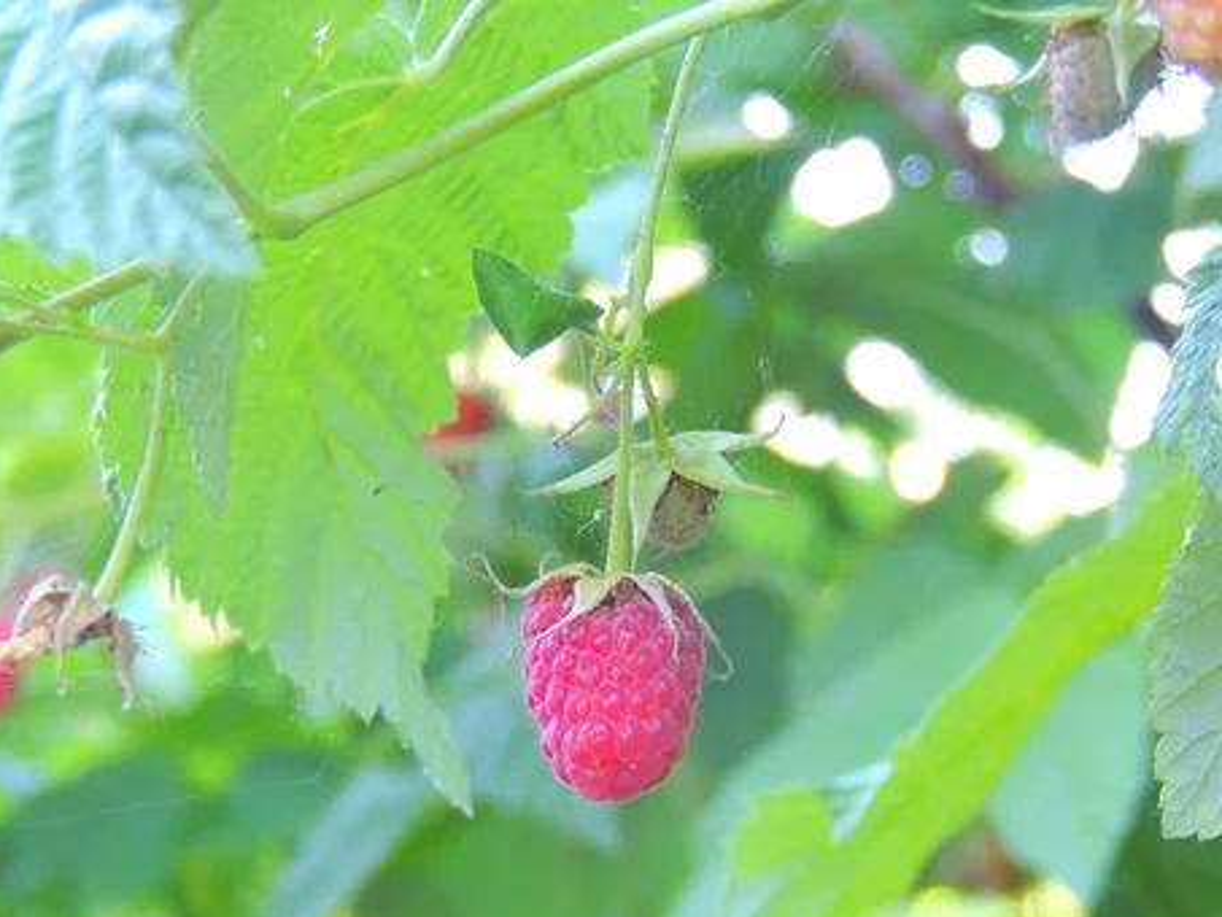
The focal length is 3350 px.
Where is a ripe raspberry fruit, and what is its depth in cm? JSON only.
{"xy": [613, 683], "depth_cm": 33.0}
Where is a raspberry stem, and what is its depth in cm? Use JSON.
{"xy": [637, 322], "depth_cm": 32.7}
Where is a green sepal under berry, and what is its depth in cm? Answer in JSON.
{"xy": [681, 462], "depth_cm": 33.7}
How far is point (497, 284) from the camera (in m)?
0.32
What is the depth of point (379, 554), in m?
0.38
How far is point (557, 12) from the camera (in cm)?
35.2
